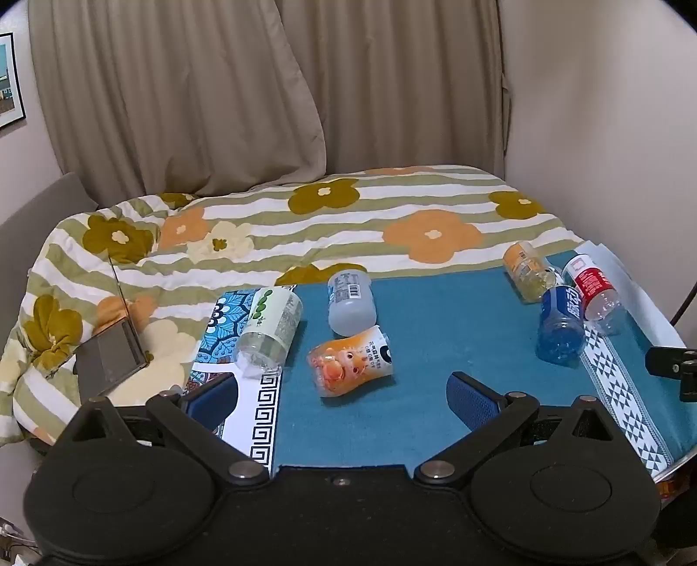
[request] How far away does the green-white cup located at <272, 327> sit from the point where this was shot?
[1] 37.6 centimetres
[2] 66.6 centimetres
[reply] 1
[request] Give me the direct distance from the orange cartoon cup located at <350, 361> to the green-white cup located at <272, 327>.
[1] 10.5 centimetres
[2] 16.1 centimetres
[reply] 1
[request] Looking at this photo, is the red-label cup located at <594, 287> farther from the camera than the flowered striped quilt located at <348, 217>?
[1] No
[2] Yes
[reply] 1
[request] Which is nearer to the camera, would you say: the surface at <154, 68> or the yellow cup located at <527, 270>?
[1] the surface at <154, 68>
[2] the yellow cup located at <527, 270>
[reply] 2
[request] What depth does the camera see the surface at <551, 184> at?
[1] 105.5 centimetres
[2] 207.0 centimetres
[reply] 1
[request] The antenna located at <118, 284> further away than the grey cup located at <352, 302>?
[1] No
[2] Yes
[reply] 2
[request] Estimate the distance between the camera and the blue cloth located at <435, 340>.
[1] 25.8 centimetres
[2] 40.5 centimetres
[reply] 2
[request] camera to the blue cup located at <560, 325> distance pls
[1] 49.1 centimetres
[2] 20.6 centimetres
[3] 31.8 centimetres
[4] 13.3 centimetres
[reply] 3
